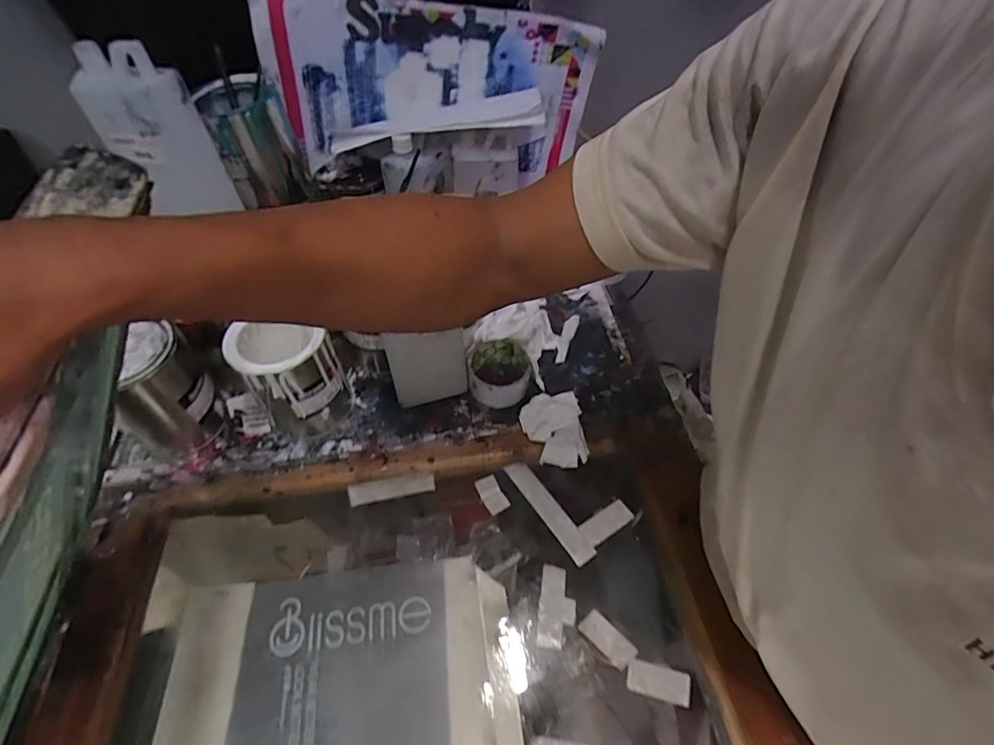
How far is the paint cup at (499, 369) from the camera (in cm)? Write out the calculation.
Opposite edges: (500, 339), (500, 409)
Actual size ≈ 9.6 cm
Size in pixels = 409 - 339 = 70 px
Focal length ≈ 500 px
Distance = focal length · actual size / size in pixels = 500 · 9.6 / 70 = 68.6 cm
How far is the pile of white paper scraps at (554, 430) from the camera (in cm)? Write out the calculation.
Opposite edges: (564, 392), (564, 468)
Actual size ≈ 9.8 cm
Size in pixels = 468 - 392 = 76 px
Distance = focal length · actual size / size in pixels = 500 · 9.8 / 76 = 64.5 cm
